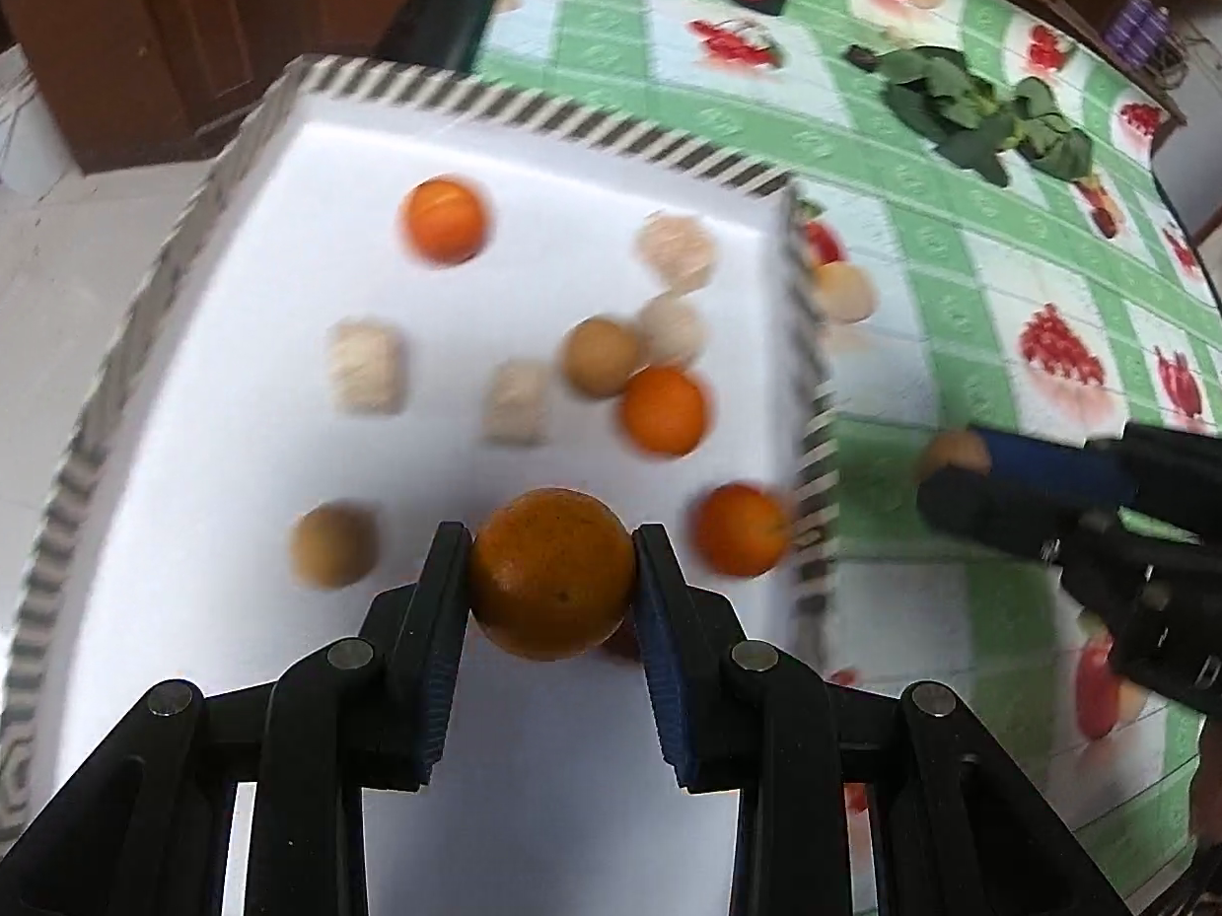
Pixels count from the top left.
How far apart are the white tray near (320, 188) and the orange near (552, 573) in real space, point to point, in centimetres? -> 19.8 centimetres
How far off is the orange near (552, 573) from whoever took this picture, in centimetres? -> 10.3 centimetres
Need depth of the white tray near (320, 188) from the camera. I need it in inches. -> 9.1 inches
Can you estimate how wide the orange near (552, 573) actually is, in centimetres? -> 3.0 centimetres
